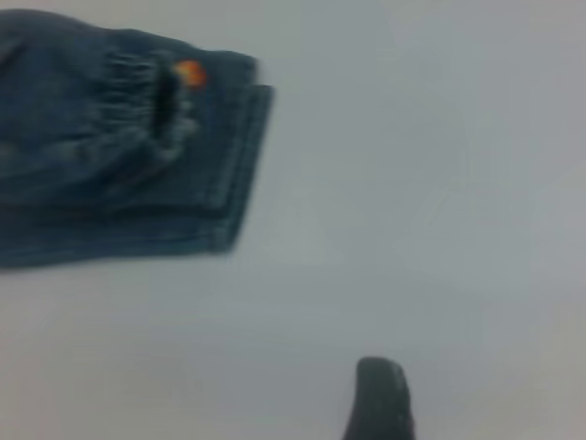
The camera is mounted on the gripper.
I need the actual distance from the gathered waistband at (146, 102) to the pants at (75, 138), not the on-screen one.
a) 90 mm b) 58 mm
Answer: b) 58 mm
Does the camera see the spot at pixel (20, 375) from a shorter distance than the spot at pixel (30, 48)?
a) Yes b) No
Answer: a) Yes
Estimate how far from the lens the pants at (75, 138) is.
a) 535 mm b) 329 mm
Answer: a) 535 mm
